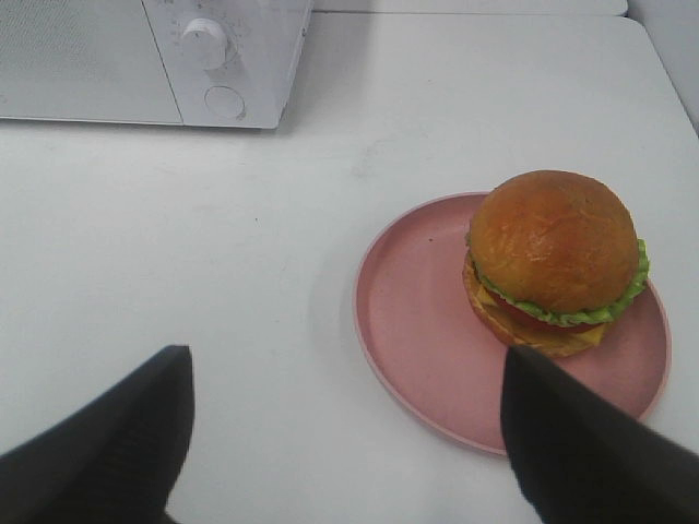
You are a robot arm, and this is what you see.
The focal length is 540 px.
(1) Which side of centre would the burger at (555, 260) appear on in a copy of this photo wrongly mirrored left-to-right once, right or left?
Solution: left
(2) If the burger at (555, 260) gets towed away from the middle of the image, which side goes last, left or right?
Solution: left
